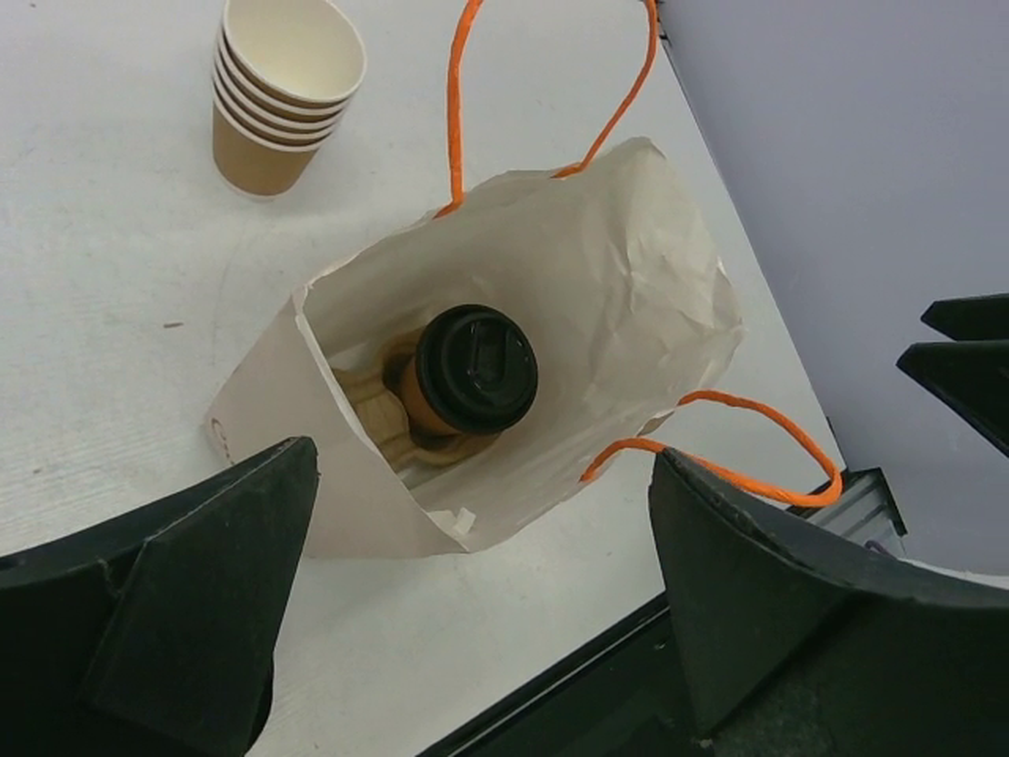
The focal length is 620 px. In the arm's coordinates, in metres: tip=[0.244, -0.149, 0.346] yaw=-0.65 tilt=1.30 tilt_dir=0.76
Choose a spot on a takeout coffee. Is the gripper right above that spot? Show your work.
Takeout coffee: at (470, 377)
Spot straight below the gripper: (246, 562)
Gap right in the image ≈ 0.101 m
Gap up in the image ≈ 0.113 m
Image right, in the arm's axes = (cos(yaw), sin(yaw)) = (cos(-0.65), sin(-0.65)) = (0.796, -0.605)
Image up, in the arm's axes = (-sin(yaw), cos(yaw)) = (0.605, 0.796)
Move = gap right · image right + gap up · image up = 0.101 · (0.796, -0.605) + 0.113 · (0.605, 0.796) = (0.149, 0.029) m
Target = tip + move = (0.244, -0.149) + (0.149, 0.029) = (0.393, -0.120) m
Length of the move = √(0.149² + 0.029²) = 0.152 m
Lined up (within 0.02 m)? 0.152 ≥ 0.02, so no
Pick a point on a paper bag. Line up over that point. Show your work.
Paper bag: at (596, 259)
Spot straight below the gripper: (246, 562)
Gap right in the image ≈ 0.142 m
Gap up in the image ≈ 0.171 m
Image right, in the arm's axes = (cos(yaw), sin(yaw)) = (cos(-0.65), sin(-0.65)) = (0.796, -0.605)
Image up, in the arm's axes = (-sin(yaw), cos(yaw)) = (0.605, 0.796)
Move = gap right · image right + gap up · image up = 0.142 · (0.796, -0.605) + 0.171 · (0.605, 0.796) = (0.216, 0.050) m
Target = tip + move = (0.244, -0.149) + (0.216, 0.050) = (0.460, -0.099) m
Length of the move = √(0.216² + 0.050²) = 0.222 m
Lined up already (within 0.02 m)? 0.222 ≥ 0.02, so no
